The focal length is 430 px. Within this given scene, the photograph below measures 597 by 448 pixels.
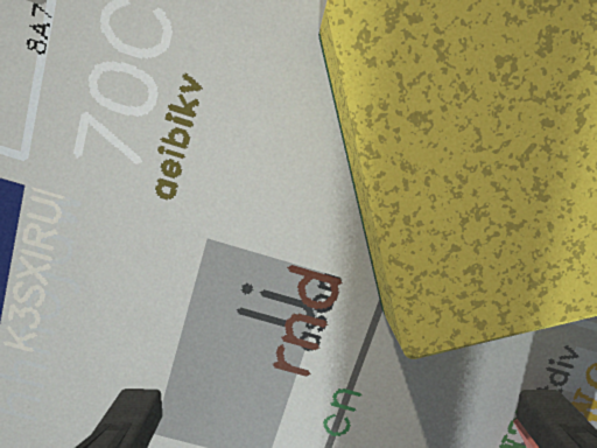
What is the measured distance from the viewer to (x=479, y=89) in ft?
0.379

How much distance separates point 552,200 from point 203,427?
0.155 meters

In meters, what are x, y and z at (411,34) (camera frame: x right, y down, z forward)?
(0.030, -0.050, 0.112)

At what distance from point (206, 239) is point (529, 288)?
0.110 metres

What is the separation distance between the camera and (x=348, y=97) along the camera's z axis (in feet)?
0.384

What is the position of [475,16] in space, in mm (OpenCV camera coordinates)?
(46, -54, 112)

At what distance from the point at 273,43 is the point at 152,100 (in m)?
0.047

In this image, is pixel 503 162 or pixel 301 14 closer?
pixel 503 162

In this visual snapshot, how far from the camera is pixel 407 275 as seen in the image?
0.126 meters

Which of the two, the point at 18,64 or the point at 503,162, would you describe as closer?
the point at 503,162

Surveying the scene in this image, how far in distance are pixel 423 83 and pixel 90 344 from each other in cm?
15.4

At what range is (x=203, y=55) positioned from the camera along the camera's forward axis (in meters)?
0.147

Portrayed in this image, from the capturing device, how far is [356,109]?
0.382ft

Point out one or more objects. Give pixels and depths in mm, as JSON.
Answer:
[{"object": "sponge", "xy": [470, 161], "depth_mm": 120}]

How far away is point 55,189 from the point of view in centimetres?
15.6

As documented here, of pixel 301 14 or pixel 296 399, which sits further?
pixel 296 399

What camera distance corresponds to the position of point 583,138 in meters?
0.119

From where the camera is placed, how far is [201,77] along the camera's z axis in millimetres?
149
